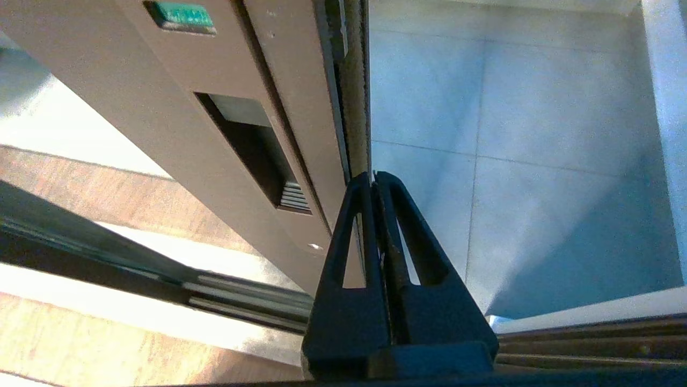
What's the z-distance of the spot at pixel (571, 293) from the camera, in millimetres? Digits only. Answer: 1078
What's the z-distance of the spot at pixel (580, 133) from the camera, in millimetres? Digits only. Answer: 1292
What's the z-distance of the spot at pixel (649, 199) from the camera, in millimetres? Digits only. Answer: 1166
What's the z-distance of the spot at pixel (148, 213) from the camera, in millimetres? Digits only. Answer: 1251
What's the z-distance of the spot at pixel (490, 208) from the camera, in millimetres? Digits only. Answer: 1215
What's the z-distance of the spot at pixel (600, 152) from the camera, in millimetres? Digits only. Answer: 1254
